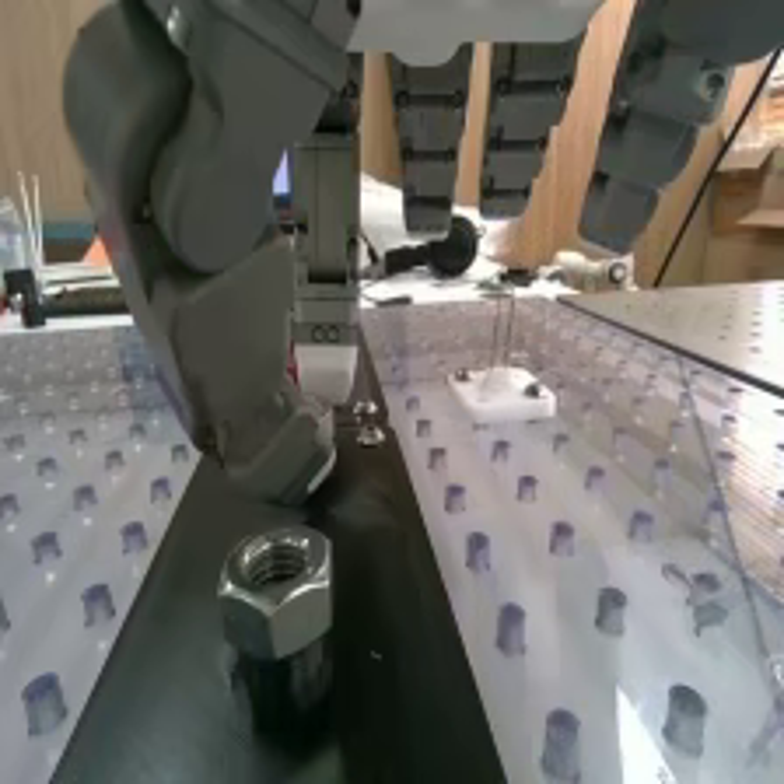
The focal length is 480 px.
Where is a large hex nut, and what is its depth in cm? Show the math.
Position in the image: (274, 586)
Opposite edges: (218, 593), (330, 593)
Size in the image = 330 − 218 = 112 px
True size ≈ 1.8 cm
Depth = focal length × true size / size in the image = 480 × 1.8 / 112 = 7.7 cm
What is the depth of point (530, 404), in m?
0.200
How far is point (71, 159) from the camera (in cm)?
228.6
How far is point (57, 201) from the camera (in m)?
2.312
